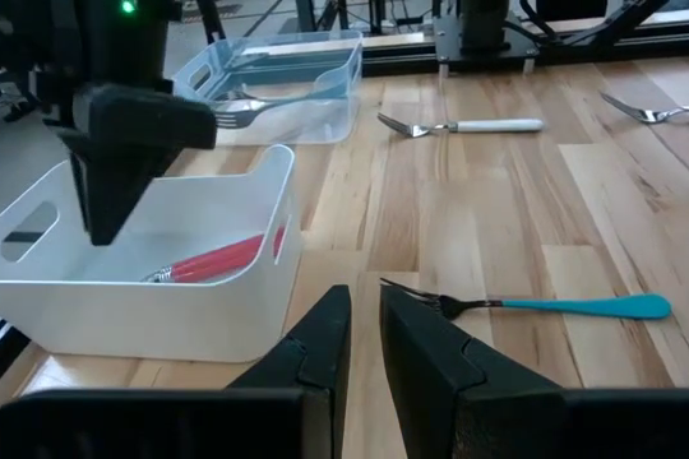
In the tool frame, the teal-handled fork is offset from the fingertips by 7.0 in to the right, 2.9 in down and 4.9 in forward.
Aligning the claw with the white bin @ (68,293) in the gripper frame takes 6.1 in to the left and 2.1 in down.
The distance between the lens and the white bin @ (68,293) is 8.9 in.
